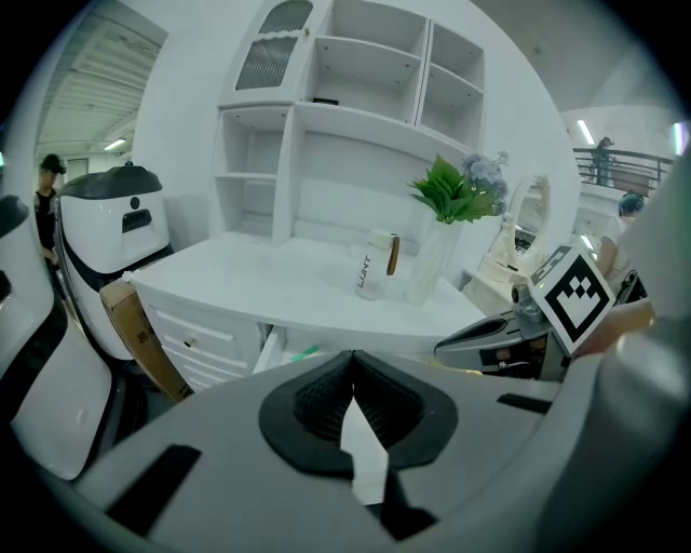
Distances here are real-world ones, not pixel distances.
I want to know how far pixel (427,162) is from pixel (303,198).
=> distance from pixel (427,162) to pixel (303,198) is roughly 62.4 cm
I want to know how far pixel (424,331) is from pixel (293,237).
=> distance from pixel (424,331) to pixel (293,237) is roughly 68.6 cm
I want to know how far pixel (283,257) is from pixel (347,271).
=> distance from pixel (283,257) to pixel (347,271) is roughly 21.1 cm
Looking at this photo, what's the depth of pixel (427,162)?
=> The depth at pixel (427,162) is 65.7 cm.
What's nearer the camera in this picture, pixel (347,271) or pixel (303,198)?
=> Of pixel (347,271) and pixel (303,198), the one in front from the camera's view is pixel (347,271).
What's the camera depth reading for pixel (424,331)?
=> The depth at pixel (424,331) is 30.9 cm.
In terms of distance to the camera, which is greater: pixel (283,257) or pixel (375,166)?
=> Depth comparison of pixel (283,257) and pixel (375,166): the farther is pixel (375,166).
